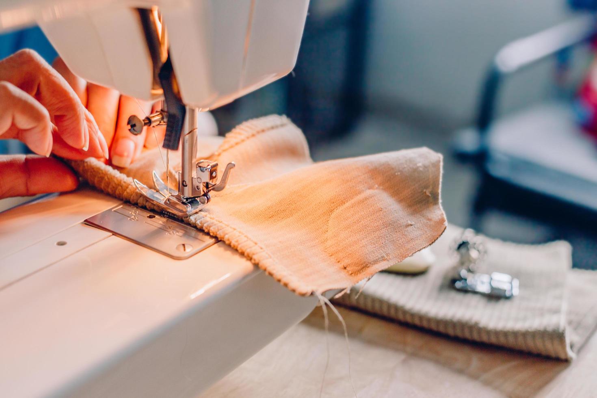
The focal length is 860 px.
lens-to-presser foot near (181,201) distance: 15 inches
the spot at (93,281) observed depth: 13 inches
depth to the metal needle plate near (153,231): 14 inches
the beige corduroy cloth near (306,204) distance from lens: 15 inches
